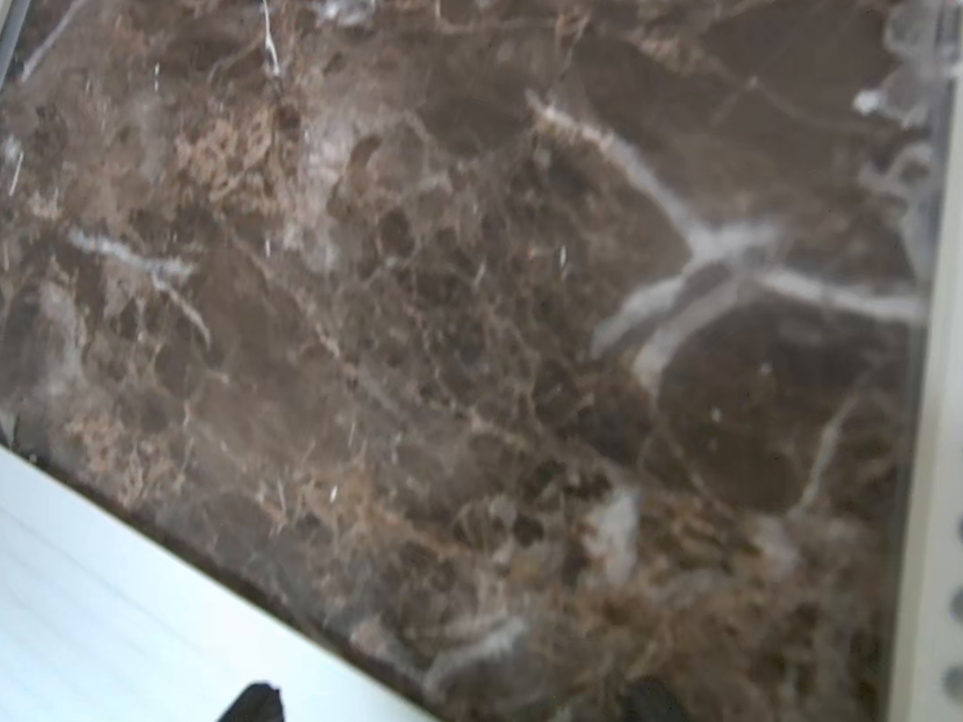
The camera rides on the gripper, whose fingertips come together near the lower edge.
With 6 centimeters more along my pointing direction, would I still be short of the small notebook located at [78, 654]?

No.

Relative to where the hand is now, is the small notebook located at [78, 654] left or right?

Left.

